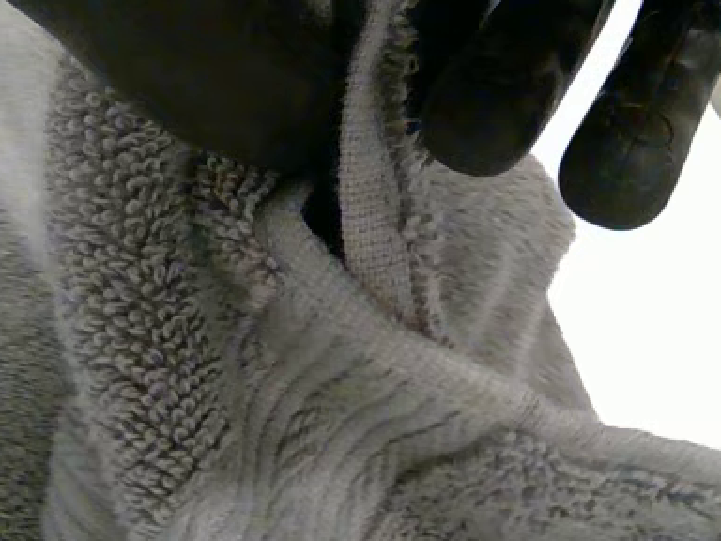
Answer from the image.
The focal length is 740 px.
depth check: point (688,327) beyond point (703,166)? Reply YES or NO. -> NO
Please estimate how far point (703,166) lies from point (705,297). -> approx. 147 mm
Could you check if point (703,297) is closer to the camera than 1100 mm? Reply YES or NO. -> YES
What's the distance from my viewpoint to point (705,297)? -> approx. 483 mm
Estimate the camera's range to point (631,292). -> approx. 460 mm
Please estimate how far point (631,292) lies from point (703,297). -> approx. 62 mm
Estimate the distance that separates point (669,354) and point (688,327). -> approx. 28 mm
